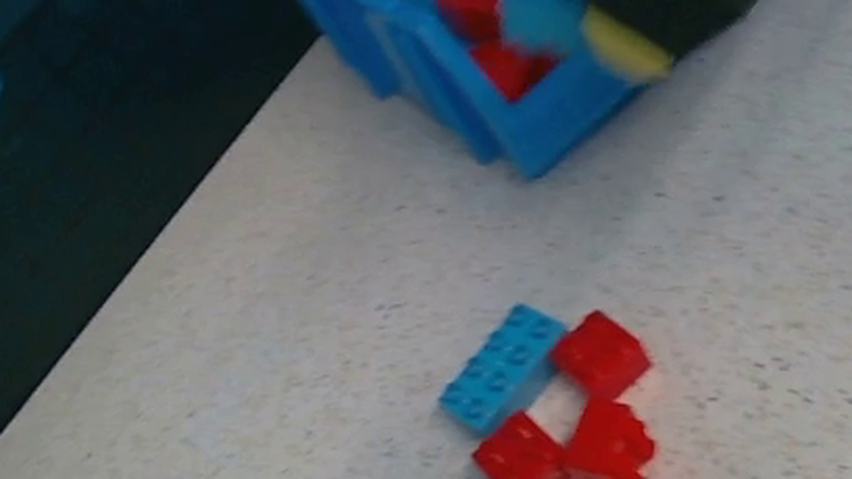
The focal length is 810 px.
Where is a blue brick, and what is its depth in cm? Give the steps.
Pixel: (509, 371)
Endpoints: (465, 423), (552, 320)
Size in pixels = √((552 - 465)² + (423 - 320)²) = 135 px
Actual size ≈ 6.3 cm
Distance from the camera = focal length × actual size / size in pixels = 810 × 6.3 / 135 = 37.8 cm
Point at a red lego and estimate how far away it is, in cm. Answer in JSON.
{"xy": [519, 455], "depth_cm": 34.4}
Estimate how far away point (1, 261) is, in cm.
54.8
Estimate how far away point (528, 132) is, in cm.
41.9
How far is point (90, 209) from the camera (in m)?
0.584
